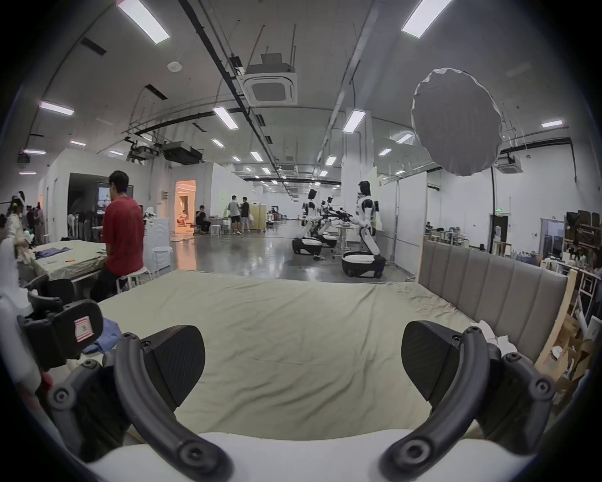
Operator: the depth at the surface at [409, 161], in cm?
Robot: 755.6
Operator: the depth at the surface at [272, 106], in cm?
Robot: 569.9
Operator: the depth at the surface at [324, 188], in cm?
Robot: 812.1
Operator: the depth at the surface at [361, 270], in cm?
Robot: 273.3
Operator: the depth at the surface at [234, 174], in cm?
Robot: 785.2
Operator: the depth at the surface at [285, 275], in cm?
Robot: 287.2
